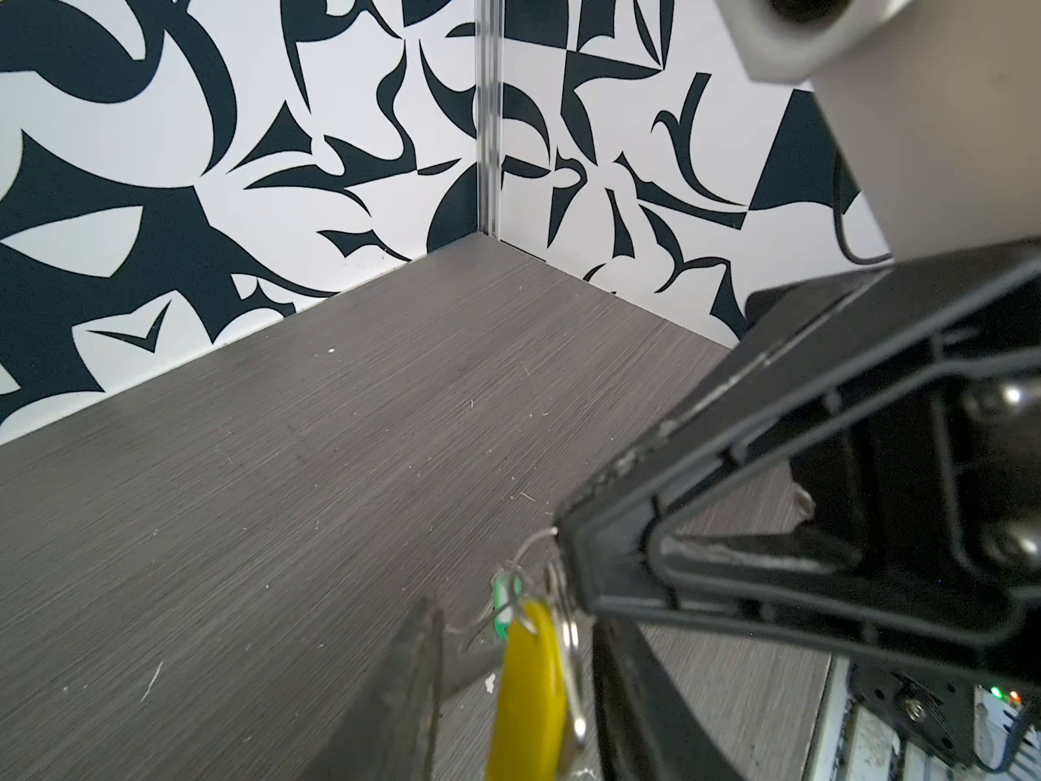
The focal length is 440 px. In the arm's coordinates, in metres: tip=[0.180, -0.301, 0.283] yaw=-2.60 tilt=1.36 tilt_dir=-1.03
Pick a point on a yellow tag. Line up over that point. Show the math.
Yellow tag: at (528, 690)
Where the gripper would land: below the picture
Error right in the picture ≈ 0.003 m
Error up in the picture ≈ -0.016 m (as if seen from straight overhead; perspective puts the point's pixel above the landing spot)
Picture right, in the arm's axes = (cos(yaw), sin(yaw)) = (cos(-2.60), sin(-2.60)) = (-0.857, -0.516)
Picture up, in the arm's axes = (-sin(yaw), cos(yaw)) = (0.516, -0.857)
Move = error right × picture right + error up × picture up = 0.003 × (-0.857, -0.516) + (-0.016) × (0.516, -0.857) = (-0.011, 0.012) m
Target = tip + move = (0.180, -0.301) + (-0.011, 0.012) = (0.169, -0.289) m
Distance to move = √((-0.011)² + 0.012²) = 0.016 m
Lined up before moving (within 0.02 m)? 0.016 < 0.02, so yes
